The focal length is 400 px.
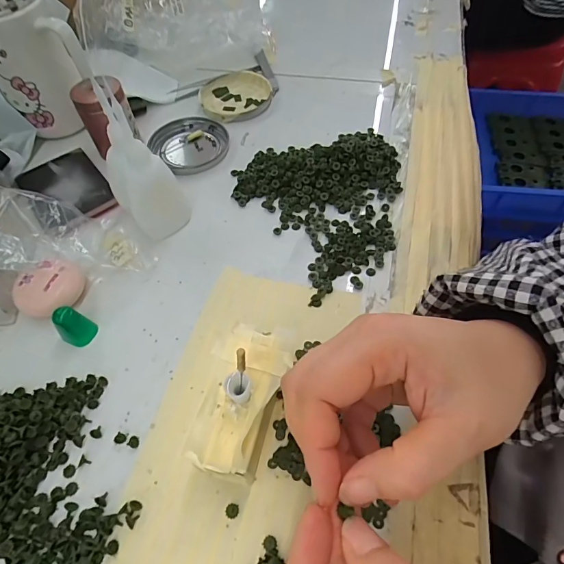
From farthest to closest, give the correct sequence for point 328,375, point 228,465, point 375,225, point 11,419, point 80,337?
point 375,225, point 80,337, point 11,419, point 228,465, point 328,375

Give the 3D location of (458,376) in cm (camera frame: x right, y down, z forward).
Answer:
(7.3, 3.9, 16.5)

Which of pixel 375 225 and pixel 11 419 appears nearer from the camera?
pixel 11 419

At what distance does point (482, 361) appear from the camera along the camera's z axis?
0.17 metres

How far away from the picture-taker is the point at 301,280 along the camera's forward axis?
1.009 feet

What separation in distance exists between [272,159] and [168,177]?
109 millimetres

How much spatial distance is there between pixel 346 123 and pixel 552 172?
2.232 feet

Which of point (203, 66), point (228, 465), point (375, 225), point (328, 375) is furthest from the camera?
point (203, 66)

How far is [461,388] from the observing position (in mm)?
164

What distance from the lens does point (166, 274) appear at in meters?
0.31

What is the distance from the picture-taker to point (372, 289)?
29.9 cm

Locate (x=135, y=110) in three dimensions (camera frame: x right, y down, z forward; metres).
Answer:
(-0.161, -0.189, 0.439)

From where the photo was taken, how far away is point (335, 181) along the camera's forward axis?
13.95 inches

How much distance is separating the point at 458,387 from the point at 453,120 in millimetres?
334

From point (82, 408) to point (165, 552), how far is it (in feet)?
0.33

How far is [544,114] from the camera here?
99.5 cm

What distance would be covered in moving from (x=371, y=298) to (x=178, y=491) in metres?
0.18

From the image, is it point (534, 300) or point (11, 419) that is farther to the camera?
point (11, 419)

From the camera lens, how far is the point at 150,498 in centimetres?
22.7

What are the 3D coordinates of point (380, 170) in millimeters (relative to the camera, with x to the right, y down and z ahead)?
(89, -101, 360)

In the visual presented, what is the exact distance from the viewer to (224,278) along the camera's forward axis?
0.31 metres

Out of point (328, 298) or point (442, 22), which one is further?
point (442, 22)

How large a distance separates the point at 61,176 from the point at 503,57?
1.19m
